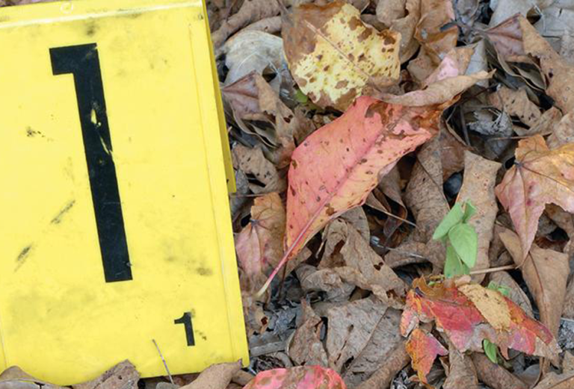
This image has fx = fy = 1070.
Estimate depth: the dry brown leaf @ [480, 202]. It's 436 mm away.
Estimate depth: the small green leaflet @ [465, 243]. It's 402 mm away.
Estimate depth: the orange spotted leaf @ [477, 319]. It's 403 mm away.
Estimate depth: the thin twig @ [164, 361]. It's 412 mm away.
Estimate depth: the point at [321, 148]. It's 421 mm away.
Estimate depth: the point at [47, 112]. It's 396 mm away.
